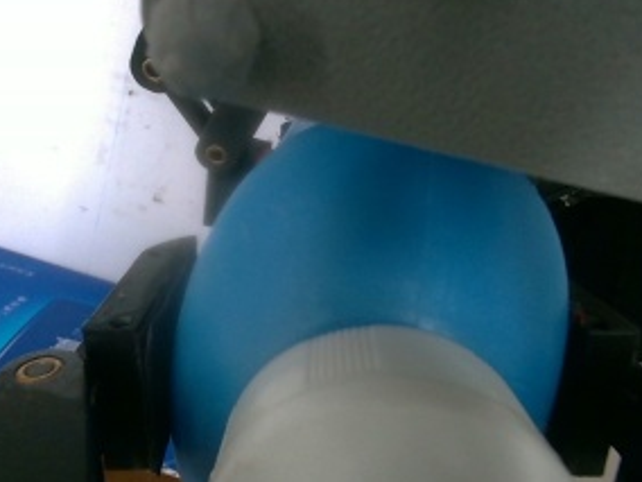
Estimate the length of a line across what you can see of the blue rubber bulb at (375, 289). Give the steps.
Actual size ~ 6.2 cm
Edge pixels: (176, 336), (559, 246)
Size in pixels = sqrt((559 - 176)**2 + (336 - 246)**2) = 393 px
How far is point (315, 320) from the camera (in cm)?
6.5
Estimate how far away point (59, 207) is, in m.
0.37
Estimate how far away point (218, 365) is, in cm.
7.1
